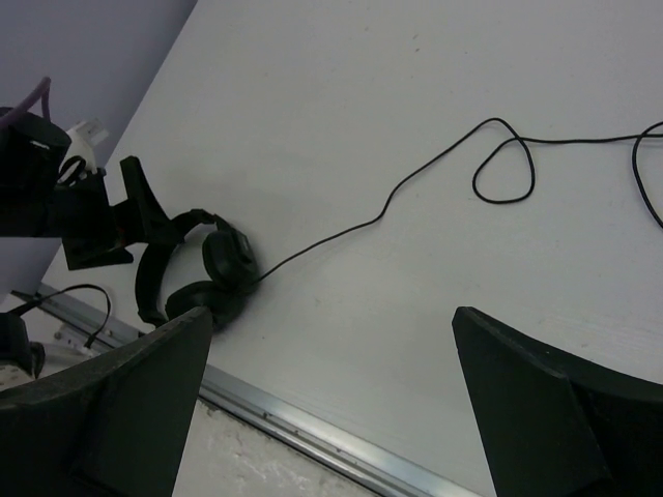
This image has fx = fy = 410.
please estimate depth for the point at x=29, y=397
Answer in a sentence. The depth of the point at x=29, y=397 is 0.07 m.
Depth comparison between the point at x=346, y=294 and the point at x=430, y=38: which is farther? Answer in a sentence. Of the point at x=346, y=294 and the point at x=430, y=38, the camera is farther from the point at x=430, y=38.
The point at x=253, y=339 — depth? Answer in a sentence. From the lens, the point at x=253, y=339 is about 0.49 m away.
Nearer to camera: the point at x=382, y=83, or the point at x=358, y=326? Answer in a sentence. Of the two, the point at x=382, y=83 and the point at x=358, y=326, the one nearest the camera is the point at x=358, y=326.
